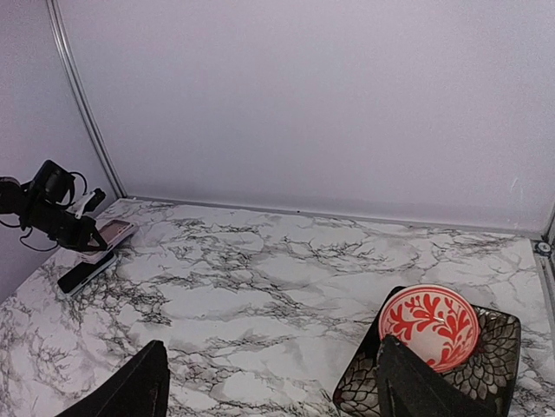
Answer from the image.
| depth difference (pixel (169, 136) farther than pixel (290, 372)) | 37.9 centimeters. |
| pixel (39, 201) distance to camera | 43.3 centimeters. |
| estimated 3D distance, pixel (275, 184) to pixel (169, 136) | 30.2 centimeters. |
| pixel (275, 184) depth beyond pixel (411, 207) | 12.1 centimeters. |
